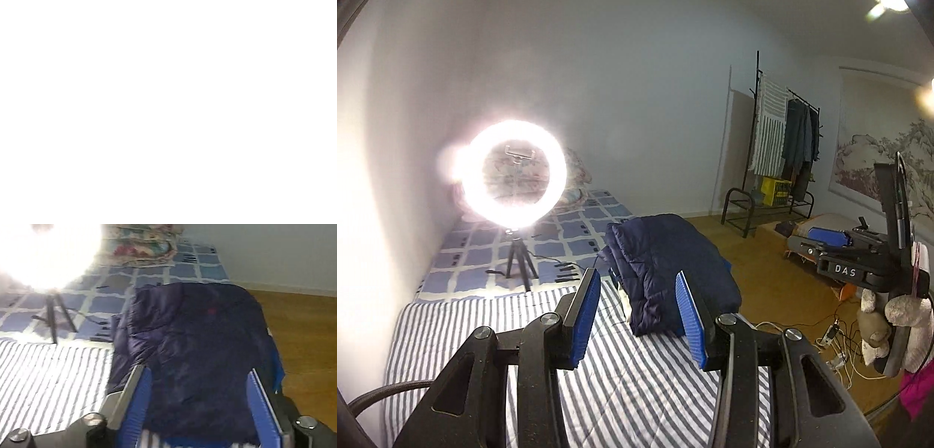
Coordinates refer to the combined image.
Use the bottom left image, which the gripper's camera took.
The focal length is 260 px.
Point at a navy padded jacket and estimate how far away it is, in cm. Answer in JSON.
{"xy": [195, 357], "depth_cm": 40.0}
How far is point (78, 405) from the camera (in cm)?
44.6
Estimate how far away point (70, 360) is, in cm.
55.2
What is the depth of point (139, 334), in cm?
43.4
